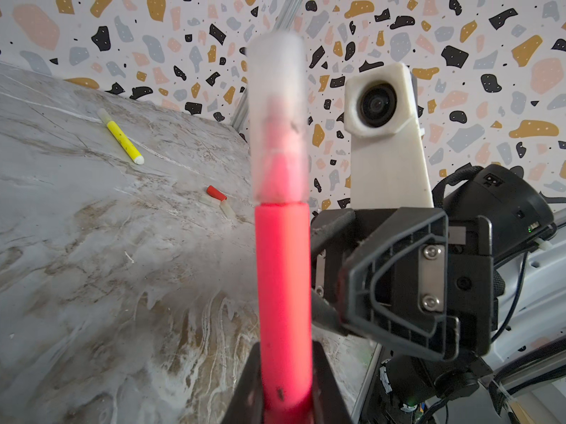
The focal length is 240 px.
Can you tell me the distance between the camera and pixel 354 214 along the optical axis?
145 millimetres

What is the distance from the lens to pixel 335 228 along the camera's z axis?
0.125 m

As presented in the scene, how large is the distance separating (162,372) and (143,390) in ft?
0.065

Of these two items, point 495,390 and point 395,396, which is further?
point 495,390

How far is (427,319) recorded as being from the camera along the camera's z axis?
105 mm

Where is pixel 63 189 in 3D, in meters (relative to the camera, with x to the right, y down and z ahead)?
(-0.269, -0.026, 0.305)

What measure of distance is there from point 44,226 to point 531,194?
1.423 ft

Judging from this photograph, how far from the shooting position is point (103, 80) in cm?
54.7

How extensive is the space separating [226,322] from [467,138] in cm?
63.6

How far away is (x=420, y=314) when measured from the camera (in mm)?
106

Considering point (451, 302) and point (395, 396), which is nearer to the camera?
point (451, 302)

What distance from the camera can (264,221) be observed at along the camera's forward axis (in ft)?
0.208

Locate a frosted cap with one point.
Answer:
[278, 121]

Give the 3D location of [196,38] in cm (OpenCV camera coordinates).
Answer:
(-21.4, -40.3, 62.3)

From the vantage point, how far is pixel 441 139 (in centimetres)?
58.0

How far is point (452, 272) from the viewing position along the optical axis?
4.66 inches

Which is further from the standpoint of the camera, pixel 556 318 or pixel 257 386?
pixel 556 318

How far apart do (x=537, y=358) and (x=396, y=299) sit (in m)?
0.688
